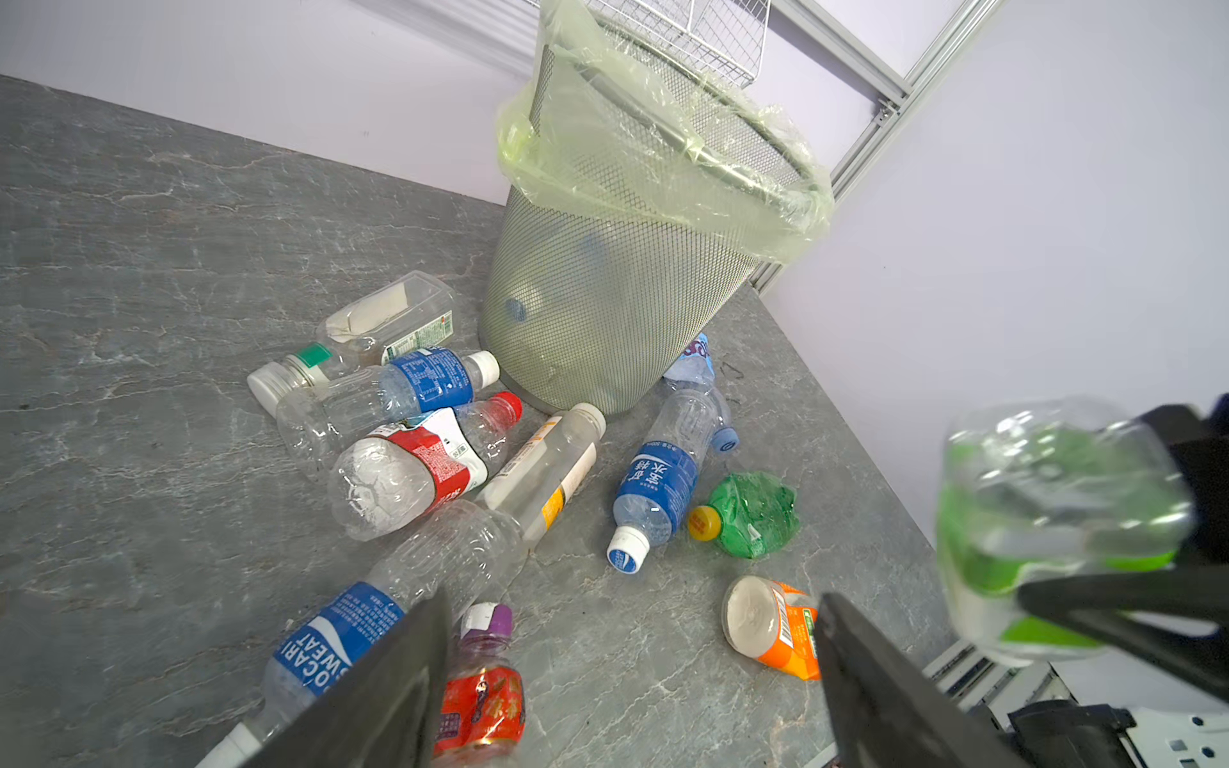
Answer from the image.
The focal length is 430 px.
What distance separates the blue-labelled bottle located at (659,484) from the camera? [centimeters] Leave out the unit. 38.8
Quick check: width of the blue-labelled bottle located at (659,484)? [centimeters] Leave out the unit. 6.3
